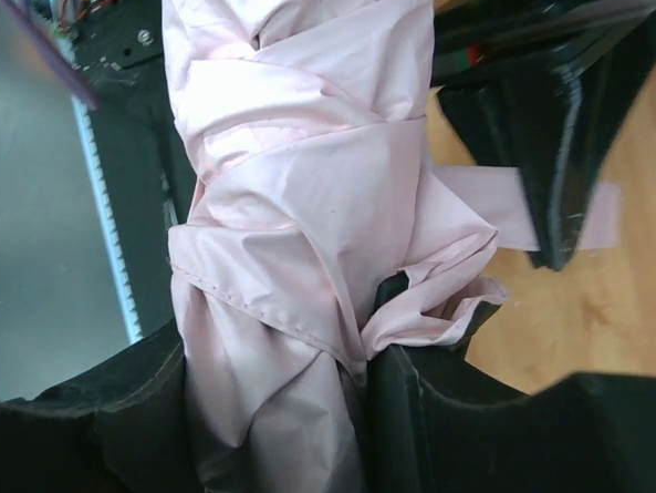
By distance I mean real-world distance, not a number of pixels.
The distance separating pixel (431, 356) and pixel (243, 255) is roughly 41 mm.
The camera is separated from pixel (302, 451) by 93 mm.
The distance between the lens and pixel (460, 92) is 171 mm.
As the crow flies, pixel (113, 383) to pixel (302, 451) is 40 mm.
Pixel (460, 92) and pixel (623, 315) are 216 mm apart.
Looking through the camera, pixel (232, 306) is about 89 mm away.
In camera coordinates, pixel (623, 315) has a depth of 309 mm.
